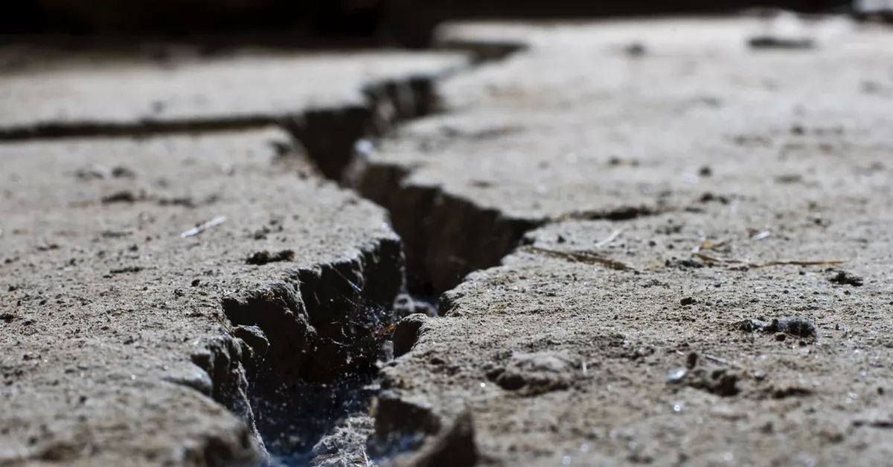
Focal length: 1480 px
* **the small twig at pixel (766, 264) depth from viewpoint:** 42.1 cm
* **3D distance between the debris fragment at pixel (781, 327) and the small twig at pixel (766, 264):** 5.7 cm
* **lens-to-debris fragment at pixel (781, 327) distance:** 36.6 cm
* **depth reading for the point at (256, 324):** 39.2 cm
